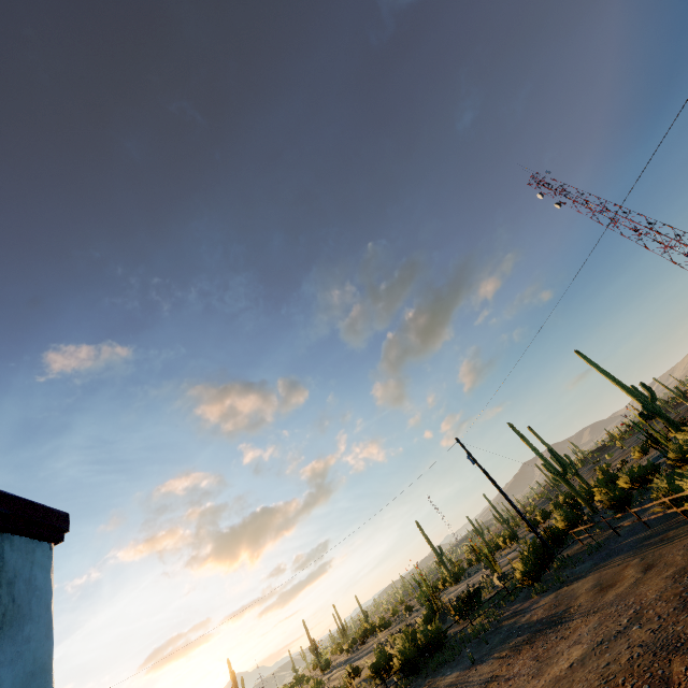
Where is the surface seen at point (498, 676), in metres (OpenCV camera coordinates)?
(4.84, 10.44, 10.80)

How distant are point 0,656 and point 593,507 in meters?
34.7

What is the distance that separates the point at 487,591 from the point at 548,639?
17208 mm

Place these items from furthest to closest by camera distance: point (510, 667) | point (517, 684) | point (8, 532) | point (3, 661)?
point (510, 667) → point (517, 684) → point (8, 532) → point (3, 661)

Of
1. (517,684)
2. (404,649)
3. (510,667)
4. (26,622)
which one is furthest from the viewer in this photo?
(404,649)

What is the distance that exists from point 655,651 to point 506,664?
6731 millimetres

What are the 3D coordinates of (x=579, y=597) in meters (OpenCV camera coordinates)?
(8.73, 9.37, 12.73)

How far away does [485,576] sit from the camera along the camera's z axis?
1332 inches

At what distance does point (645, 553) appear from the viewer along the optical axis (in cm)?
1269

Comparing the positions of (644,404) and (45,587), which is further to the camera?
(644,404)

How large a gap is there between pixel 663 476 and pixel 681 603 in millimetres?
9268

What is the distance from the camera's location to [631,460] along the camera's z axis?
66125mm

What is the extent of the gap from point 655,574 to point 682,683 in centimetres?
664

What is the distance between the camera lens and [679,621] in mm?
6898

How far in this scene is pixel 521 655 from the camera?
36.7 ft

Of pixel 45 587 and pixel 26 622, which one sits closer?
pixel 26 622

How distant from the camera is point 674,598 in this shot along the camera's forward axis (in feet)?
25.9

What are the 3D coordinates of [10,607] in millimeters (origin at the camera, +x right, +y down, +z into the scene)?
(-2367, 1872, 2439)

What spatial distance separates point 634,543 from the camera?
47.4 ft

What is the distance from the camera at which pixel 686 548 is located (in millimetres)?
10539

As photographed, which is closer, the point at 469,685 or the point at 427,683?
the point at 469,685

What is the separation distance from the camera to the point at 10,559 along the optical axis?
8.57 feet

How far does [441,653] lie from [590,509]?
17.1 m
